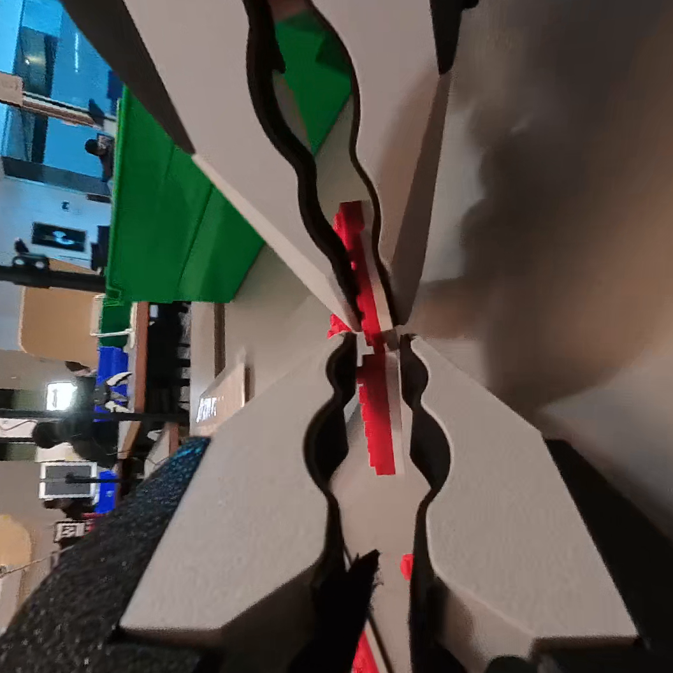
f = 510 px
Question: How much farther than pixel (342, 636) is pixel (139, 368) from the camera? Give it in millimeters. Answer in a sentence.
Answer: Pixel (139, 368) is 1517 millimetres farther back.

Question: what depth is pixel (560, 21) at
Give it in millimeters. Answer in a sentence.
Answer: The camera is 148 millimetres from pixel (560, 21).

Question: How far away from the viewer does pixel (385, 424) sit? Give it in millimeters. Tell me briefly.
Answer: Looks like 143 millimetres.

Question: Depth estimate for pixel (368, 619), please. Give it in millimeters. Answer in a sentence.
Answer: It's 199 millimetres away.

Question: dist pixel (560, 21) to pixel (368, 619)? Give it in millimeters. Answer in a sentence.
Answer: The distance is about 215 millimetres.

Question: How far from the camera would you say pixel (521, 283) is? Give it in millimeters. Tell me briefly.
Answer: About 148 millimetres.

Question: I need to know if pixel (314, 245) is closer than 80 millimetres to the camera.
Answer: Nope.

Question: Straight-line distance, pixel (521, 283) to pixel (342, 636)? Give it in millimeters. Tell me briefly.
Answer: Straight line: 154 millimetres.

